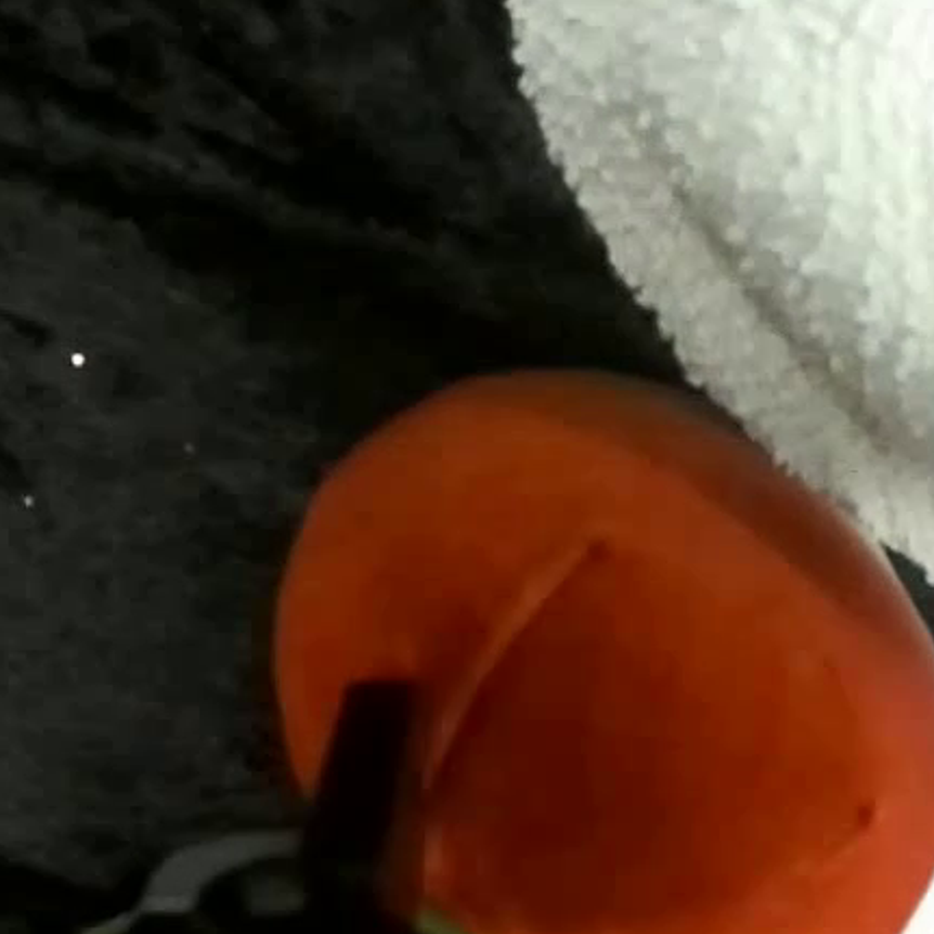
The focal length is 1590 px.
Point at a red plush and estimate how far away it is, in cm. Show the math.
Position in the image: (571, 562)
Opposite edges: (329, 480), (910, 915)
Apparent size = sqrt((910 - 329)^2 + (915 - 480)^2) = 726 px
True size: about 8.0 cm
Depth = focal length * true size / apparent size = 1590 * 8.0 / 726 = 17.5 cm
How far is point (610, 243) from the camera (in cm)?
17.7
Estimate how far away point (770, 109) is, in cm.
14.4
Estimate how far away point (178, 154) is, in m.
0.193
